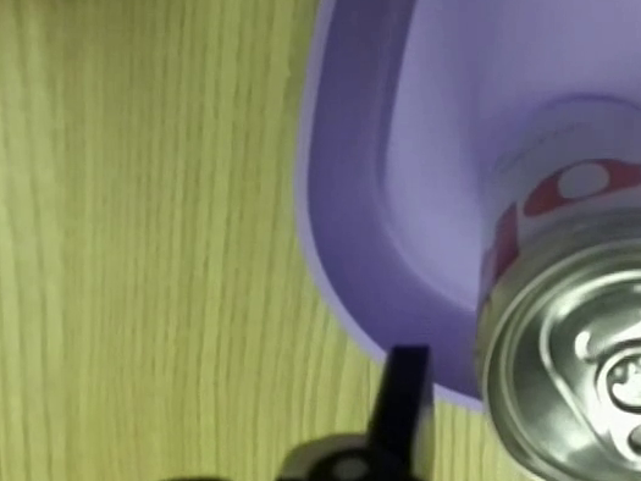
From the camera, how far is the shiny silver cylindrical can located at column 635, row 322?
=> 0.137 metres
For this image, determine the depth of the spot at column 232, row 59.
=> 0.250 metres
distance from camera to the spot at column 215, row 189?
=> 0.264 metres
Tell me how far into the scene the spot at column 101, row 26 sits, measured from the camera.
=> 0.253 metres
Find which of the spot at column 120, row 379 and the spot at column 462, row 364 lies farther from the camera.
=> The spot at column 120, row 379
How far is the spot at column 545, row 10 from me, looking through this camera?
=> 0.228 metres
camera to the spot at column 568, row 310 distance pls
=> 0.141 metres
